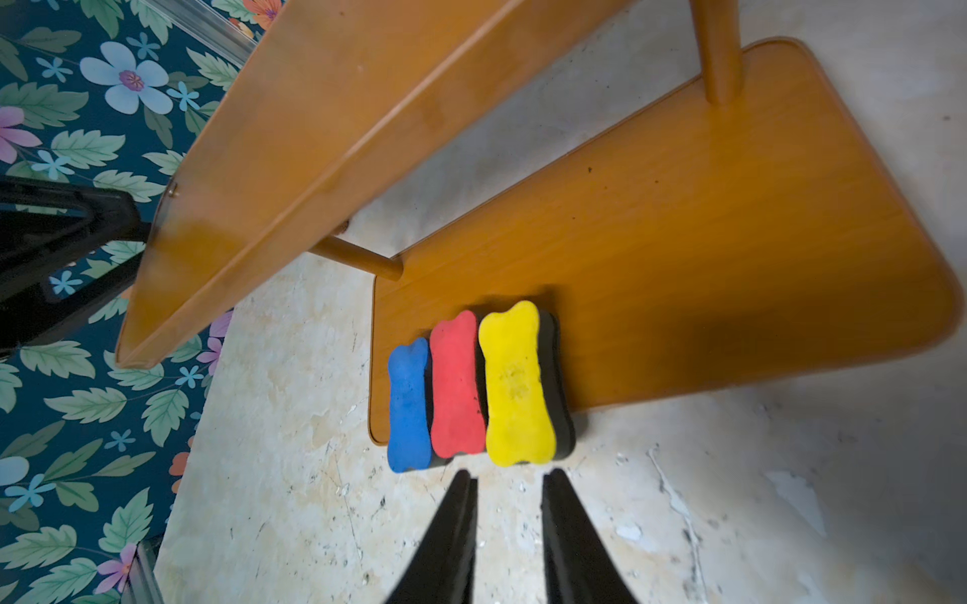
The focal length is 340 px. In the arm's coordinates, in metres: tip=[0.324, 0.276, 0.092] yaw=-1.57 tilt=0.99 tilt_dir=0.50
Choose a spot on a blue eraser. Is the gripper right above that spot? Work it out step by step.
Blue eraser: pixel (411, 449)
Spot straight below the gripper: (604, 465)
Gap right in the image ≈ -0.099 m
Gap up in the image ≈ 0.004 m
Image right, in the arm's axes = (cos(yaw), sin(yaw)) = (cos(-1.57), sin(-1.57)) = (0.001, -1.000)
Image up, in the arm's axes = (-sin(yaw), cos(yaw)) = (1.000, 0.001)
Move = gap right · image right + gap up · image up = -0.099 · (0.001, -1.000) + 0.004 · (1.000, 0.001) = (0.004, 0.099) m
Goal = tip + move = (0.324, 0.276) + (0.004, 0.099) = (0.328, 0.375) m
Length of the move = √(0.004² + 0.099²) = 0.099 m
Lined up (within 0.02 m)? 0.099 ≥ 0.02, so no
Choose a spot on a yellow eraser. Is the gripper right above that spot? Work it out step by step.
Yellow eraser: pixel (522, 439)
Spot straight below the gripper: (604, 465)
Gap right in the image ≈ -0.025 m
Gap up in the image ≈ 0.011 m
Image right, in the arm's axes = (cos(yaw), sin(yaw)) = (cos(-1.57), sin(-1.57)) = (0.001, -1.000)
Image up, in the arm's axes = (-sin(yaw), cos(yaw)) = (1.000, 0.001)
Move = gap right · image right + gap up · image up = -0.025 · (0.001, -1.000) + 0.011 · (1.000, 0.001) = (0.011, 0.025) m
Goal = tip + move = (0.324, 0.276) + (0.011, 0.025) = (0.335, 0.301) m
Length of the move = √(0.011² + 0.025²) = 0.027 m
Lined up (within 0.02 m)? 0.027 ≥ 0.02, so no
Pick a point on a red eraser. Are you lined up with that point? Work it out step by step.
Red eraser: pixel (458, 431)
Spot straight below the gripper: (604, 465)
Gap right in the image ≈ -0.063 m
Gap up in the image ≈ 0.014 m
Image right, in the arm's axes = (cos(yaw), sin(yaw)) = (cos(-1.57), sin(-1.57)) = (0.001, -1.000)
Image up, in the arm's axes = (-sin(yaw), cos(yaw)) = (1.000, 0.001)
Move = gap right · image right + gap up · image up = -0.063 · (0.001, -1.000) + 0.014 · (1.000, 0.001) = (0.014, 0.063) m
Goal = tip + move = (0.324, 0.276) + (0.014, 0.063) = (0.338, 0.339) m
Length of the move = √(0.014² + 0.063²) = 0.065 m
Lined up (within 0.02 m)? 0.065 ≥ 0.02, so no
